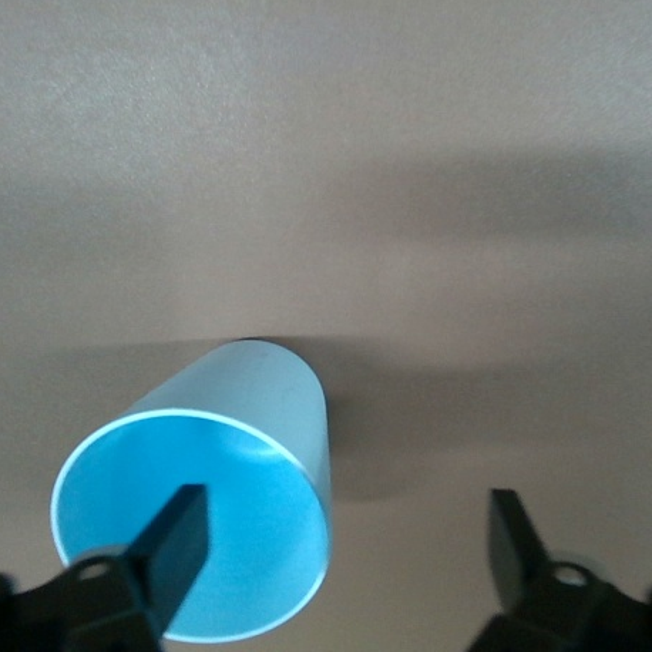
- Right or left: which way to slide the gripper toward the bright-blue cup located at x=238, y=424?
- Left, as far as I can tell.
